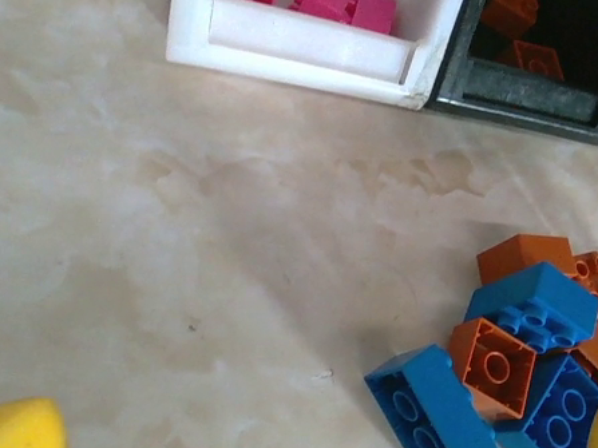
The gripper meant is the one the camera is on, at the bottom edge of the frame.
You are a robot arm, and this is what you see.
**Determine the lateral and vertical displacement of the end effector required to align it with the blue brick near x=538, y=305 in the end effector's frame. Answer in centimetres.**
Right 8.6 cm / down 4.6 cm.

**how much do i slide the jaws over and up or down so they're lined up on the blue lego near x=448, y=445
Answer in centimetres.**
Right 4.4 cm / down 7.9 cm.

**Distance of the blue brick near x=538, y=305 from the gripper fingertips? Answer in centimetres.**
14.7 cm.

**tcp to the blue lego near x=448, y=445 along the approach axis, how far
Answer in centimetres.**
6.8 cm.

